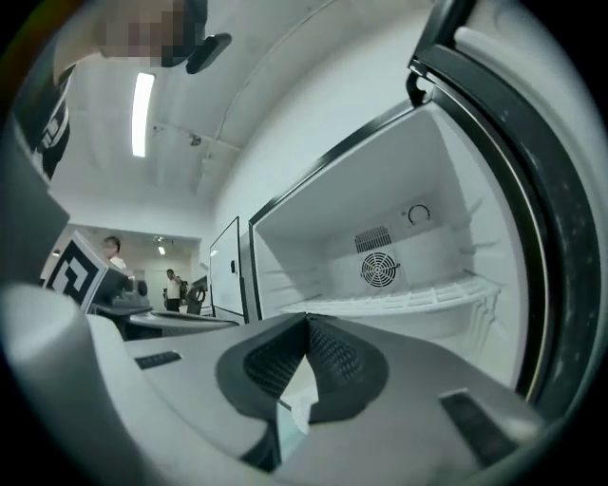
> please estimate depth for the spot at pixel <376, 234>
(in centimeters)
31.9 centimeters
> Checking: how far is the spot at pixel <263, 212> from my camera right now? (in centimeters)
28.1 centimeters
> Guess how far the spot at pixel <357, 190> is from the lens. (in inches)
8.6 inches
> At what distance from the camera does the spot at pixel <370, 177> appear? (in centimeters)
18.9 centimeters
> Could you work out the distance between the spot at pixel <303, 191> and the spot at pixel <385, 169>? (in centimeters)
12.3 centimeters
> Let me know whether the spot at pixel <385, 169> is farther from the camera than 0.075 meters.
Yes
